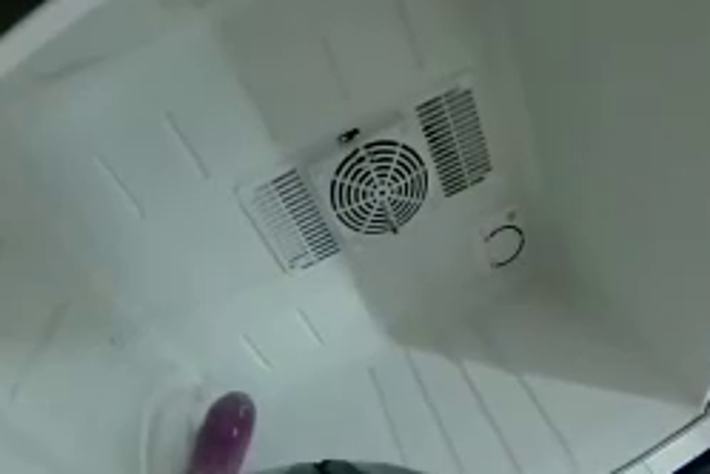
Depth to the round fan vent at (377, 189), please. No need to be exact.
Answer:
The round fan vent at (377, 189) has a depth from the camera of 36 cm.
From this photo, how wide is the round fan vent at (377, 189)? No need to be exact.
Answer:
The width of the round fan vent at (377, 189) is 9 cm.
